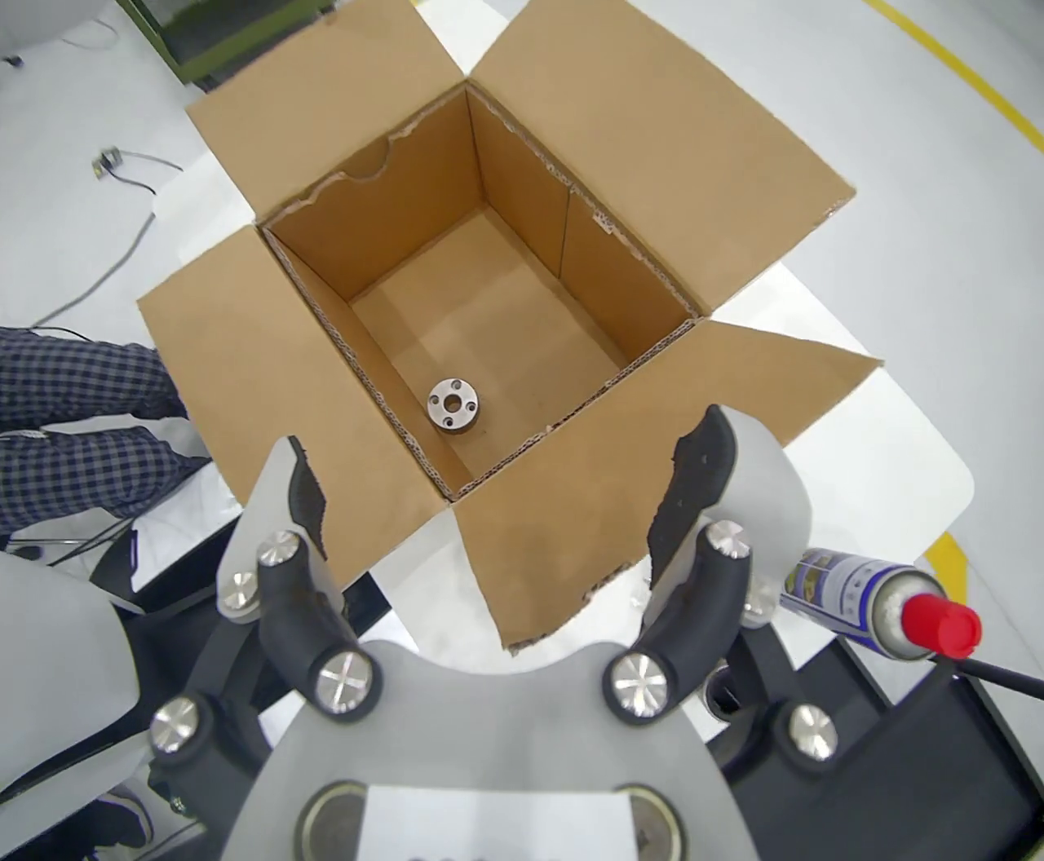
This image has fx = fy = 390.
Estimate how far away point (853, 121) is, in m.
1.231
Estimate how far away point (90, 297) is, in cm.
118.3
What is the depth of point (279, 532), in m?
0.084
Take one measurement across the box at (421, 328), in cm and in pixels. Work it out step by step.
True size ≈ 46.5 cm
Endpoints: (229, 484), (729, 81)
Size in the image = √((729 - 229)² + (484 - 81)²) = 642 px
